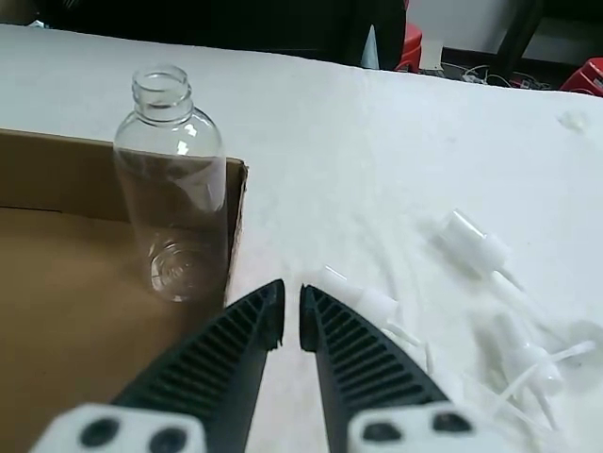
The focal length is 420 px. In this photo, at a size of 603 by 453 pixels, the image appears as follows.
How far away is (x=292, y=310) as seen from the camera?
0.710 feet

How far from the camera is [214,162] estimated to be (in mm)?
160

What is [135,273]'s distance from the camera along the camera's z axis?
21.8cm

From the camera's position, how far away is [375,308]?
0.20 meters

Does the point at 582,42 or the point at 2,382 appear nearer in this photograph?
the point at 2,382

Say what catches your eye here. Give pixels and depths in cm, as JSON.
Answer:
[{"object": "box wall", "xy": [57, 169], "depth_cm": 20.8}, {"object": "spray tops", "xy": [470, 240], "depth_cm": 24.4}]

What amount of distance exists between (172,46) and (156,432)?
37.7 cm

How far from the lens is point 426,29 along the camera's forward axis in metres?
1.83

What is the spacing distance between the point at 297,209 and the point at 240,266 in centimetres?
5.6

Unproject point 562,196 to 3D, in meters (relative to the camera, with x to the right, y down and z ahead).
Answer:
(0.183, -0.022, 0.310)

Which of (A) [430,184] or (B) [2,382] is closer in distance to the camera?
(B) [2,382]

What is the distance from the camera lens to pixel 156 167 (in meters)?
0.15

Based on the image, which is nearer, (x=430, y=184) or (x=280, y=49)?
(x=430, y=184)

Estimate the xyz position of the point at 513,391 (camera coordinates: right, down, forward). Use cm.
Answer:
(9.1, 7.4, 19.1)

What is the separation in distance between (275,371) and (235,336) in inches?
3.80

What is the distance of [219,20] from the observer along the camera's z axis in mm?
523

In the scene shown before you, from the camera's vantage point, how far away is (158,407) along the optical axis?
0.08 meters

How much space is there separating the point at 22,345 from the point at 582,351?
256 mm
